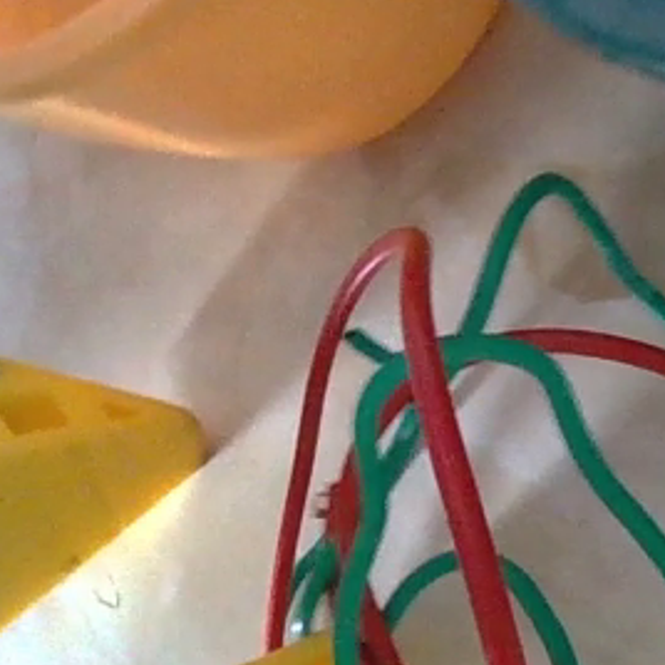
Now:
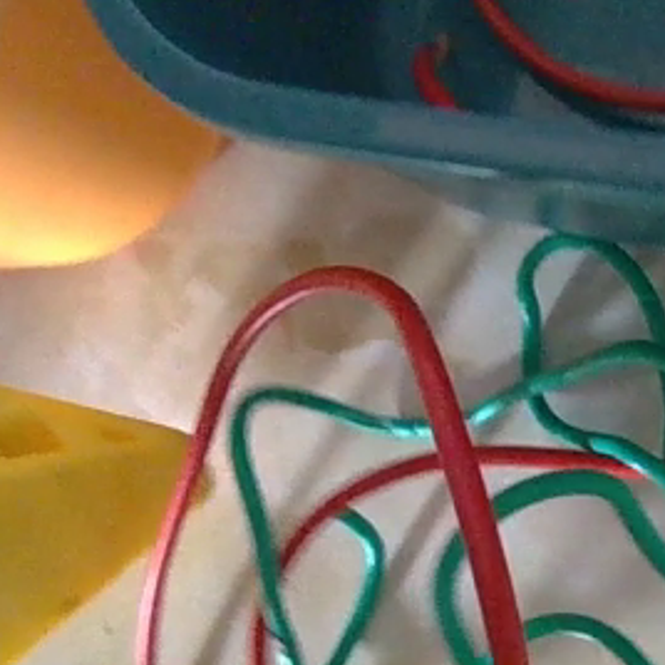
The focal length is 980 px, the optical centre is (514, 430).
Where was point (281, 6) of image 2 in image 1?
out of view
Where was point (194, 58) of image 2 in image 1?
out of view
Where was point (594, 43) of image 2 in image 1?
out of view
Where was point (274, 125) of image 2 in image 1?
out of view
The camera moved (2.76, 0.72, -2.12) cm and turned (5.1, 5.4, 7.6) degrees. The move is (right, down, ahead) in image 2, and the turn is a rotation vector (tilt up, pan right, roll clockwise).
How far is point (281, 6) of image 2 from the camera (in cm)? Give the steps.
Same point in image 1: out of view, so can't triangulate
Estimated depth ≈ 14.5 cm
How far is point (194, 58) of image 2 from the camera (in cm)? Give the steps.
Same point in image 1: out of view, so can't triangulate
Estimated depth ≈ 10.9 cm
